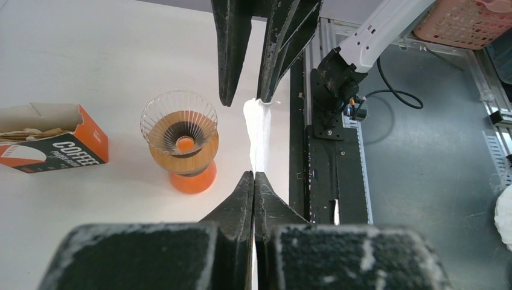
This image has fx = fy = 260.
Q1. teleop here, will the filter at (178, 119) fit between the pads at 0.039 m open? Answer yes or no.
A1. No.

Q2. how far away is the box at (72, 149) from the filter at (178, 119)
A2. 0.182 m.

